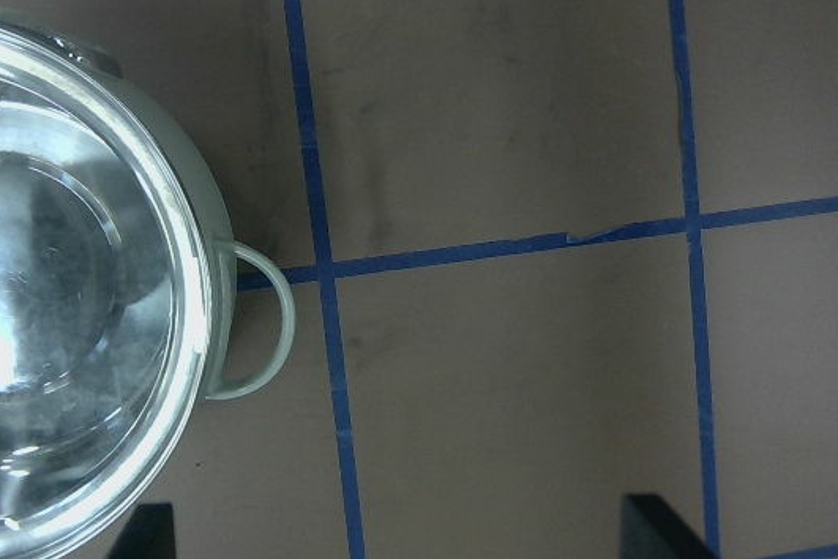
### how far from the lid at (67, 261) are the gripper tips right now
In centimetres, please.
24.5

